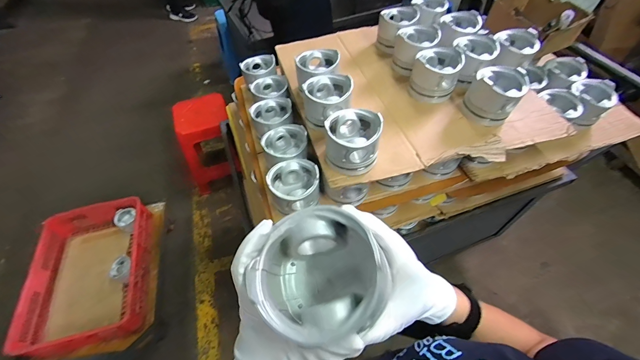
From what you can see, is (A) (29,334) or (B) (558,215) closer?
(A) (29,334)

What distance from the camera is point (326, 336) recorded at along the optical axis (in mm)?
207

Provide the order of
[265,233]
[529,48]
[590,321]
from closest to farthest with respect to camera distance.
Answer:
[265,233] < [529,48] < [590,321]

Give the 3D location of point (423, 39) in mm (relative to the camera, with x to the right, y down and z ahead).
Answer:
(265, -359, 747)

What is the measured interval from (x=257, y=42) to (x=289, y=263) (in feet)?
4.519

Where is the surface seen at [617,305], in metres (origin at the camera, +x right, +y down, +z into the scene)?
(1.423, 0.601, 1.398)

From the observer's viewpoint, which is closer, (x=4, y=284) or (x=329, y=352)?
(x=329, y=352)

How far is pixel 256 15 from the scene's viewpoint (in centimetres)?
130.4

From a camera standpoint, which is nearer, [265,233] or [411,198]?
[265,233]

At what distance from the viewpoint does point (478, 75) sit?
0.647 meters

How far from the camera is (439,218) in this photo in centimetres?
86.8

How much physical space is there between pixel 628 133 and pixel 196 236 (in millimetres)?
1766

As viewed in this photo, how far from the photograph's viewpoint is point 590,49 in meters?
1.014

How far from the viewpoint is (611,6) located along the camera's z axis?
4.995ft

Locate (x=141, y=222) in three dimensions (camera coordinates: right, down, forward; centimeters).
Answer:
(-84.4, 20.1, 136.9)

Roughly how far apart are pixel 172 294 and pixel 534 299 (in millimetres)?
1923

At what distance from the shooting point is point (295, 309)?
10.31 inches

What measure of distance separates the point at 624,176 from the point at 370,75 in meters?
1.809

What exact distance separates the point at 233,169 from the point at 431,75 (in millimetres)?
701

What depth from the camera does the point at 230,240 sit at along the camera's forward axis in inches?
66.48

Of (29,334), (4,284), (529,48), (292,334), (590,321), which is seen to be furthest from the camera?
(4,284)

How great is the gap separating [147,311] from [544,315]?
1.767 meters

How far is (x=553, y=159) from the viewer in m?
0.725
